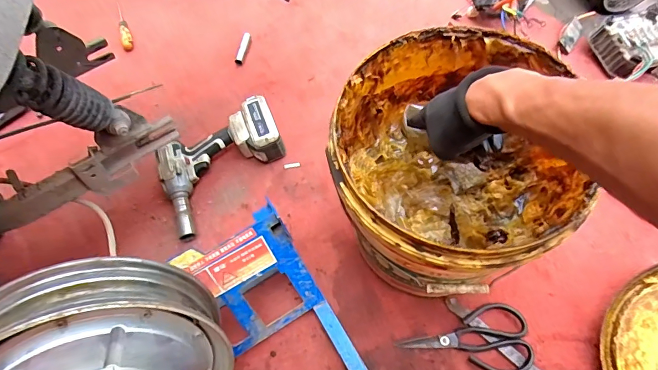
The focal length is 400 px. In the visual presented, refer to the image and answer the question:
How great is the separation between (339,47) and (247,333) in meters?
0.652

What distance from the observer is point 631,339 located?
580mm

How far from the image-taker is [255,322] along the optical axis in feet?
2.018

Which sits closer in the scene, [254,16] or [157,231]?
[157,231]

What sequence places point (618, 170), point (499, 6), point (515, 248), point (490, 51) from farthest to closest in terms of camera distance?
1. point (499, 6)
2. point (490, 51)
3. point (515, 248)
4. point (618, 170)

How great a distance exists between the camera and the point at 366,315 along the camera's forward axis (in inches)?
26.16

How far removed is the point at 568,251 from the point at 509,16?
19.36 inches

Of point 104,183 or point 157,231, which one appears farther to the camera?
point 157,231

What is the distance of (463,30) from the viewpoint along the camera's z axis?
0.489 m

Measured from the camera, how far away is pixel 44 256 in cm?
79.6

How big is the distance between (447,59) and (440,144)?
17.5 centimetres

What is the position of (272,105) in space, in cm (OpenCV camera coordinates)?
(-12.3, -17.2, 86.1)

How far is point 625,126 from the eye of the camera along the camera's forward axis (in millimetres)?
238

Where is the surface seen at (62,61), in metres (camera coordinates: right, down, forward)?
(-0.413, -0.192, 0.615)

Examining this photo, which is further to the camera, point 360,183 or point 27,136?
point 27,136

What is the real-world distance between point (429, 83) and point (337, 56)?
396 millimetres

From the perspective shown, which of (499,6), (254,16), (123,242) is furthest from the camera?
(254,16)

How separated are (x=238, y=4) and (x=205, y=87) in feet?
0.927

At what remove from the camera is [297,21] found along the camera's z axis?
973mm

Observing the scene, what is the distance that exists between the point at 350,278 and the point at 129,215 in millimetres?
448

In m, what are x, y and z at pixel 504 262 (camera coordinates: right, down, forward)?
(0.168, 0.075, 0.381)

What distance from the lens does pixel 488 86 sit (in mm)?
347

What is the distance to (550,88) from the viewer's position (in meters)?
0.301
